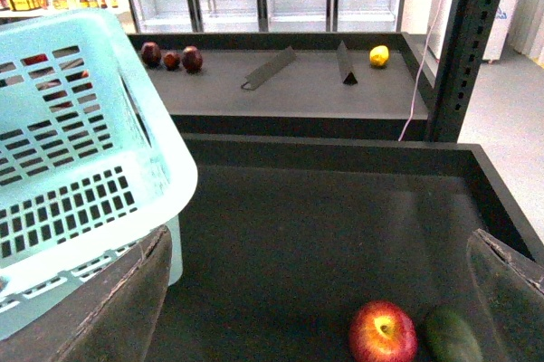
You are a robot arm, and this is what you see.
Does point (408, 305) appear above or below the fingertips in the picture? Point (408, 305) appears below the fingertips in the picture.
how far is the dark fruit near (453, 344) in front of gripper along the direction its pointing About 0.184 meters along the axis.
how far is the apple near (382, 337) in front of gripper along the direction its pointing About 0.185 meters along the axis.
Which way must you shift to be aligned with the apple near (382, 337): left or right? I'd say right.
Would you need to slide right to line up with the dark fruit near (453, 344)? yep
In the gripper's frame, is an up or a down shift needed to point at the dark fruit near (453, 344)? Go down.
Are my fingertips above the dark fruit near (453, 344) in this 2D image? Yep.
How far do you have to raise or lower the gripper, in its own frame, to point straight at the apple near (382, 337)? The gripper should go 0.321 meters down.
